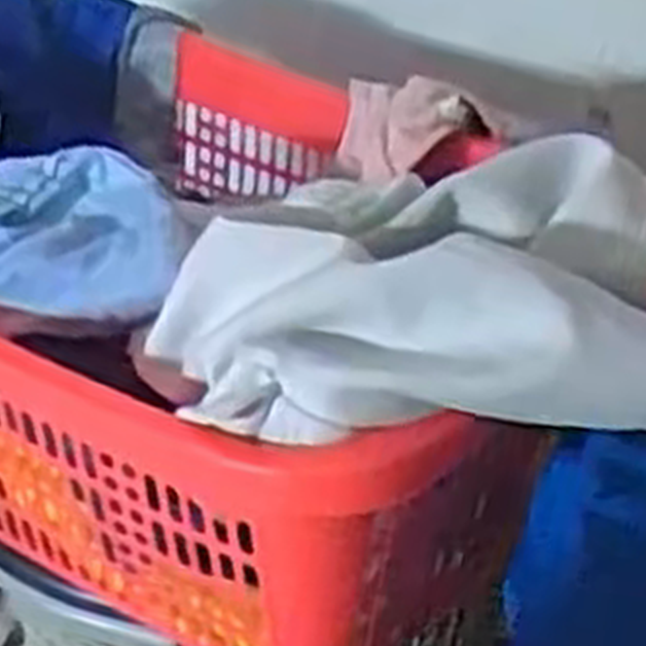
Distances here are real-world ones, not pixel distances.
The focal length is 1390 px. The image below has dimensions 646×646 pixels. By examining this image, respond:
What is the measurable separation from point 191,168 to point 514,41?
566 mm

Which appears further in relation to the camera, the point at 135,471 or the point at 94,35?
the point at 94,35

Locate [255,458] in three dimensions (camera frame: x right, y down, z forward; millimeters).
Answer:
(-32, 64, 662)

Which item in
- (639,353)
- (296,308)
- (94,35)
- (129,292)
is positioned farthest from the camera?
(94,35)

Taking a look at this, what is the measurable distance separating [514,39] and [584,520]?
1.019 meters

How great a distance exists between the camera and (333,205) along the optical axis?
0.890 metres

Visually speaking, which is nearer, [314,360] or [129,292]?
[314,360]

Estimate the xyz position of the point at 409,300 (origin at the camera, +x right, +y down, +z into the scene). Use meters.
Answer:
(0.043, -0.011, 0.698)

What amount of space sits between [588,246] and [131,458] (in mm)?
268

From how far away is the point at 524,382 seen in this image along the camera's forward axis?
64.4 cm

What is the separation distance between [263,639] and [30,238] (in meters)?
0.283

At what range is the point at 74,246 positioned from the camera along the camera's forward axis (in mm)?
861

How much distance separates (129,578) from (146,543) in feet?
0.180

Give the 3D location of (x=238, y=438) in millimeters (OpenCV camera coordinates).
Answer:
(-40, 56, 670)

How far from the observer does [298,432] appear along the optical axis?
0.672 m

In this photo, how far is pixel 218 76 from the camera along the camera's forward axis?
1138 millimetres

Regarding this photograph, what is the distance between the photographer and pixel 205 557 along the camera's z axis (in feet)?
2.482

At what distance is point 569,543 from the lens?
689 mm

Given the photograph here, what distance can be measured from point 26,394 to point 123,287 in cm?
8.8

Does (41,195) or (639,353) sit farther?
(41,195)

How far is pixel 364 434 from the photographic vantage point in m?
0.669

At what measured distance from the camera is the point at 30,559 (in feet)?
2.965

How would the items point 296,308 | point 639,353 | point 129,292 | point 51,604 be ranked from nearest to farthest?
1. point 639,353
2. point 296,308
3. point 129,292
4. point 51,604
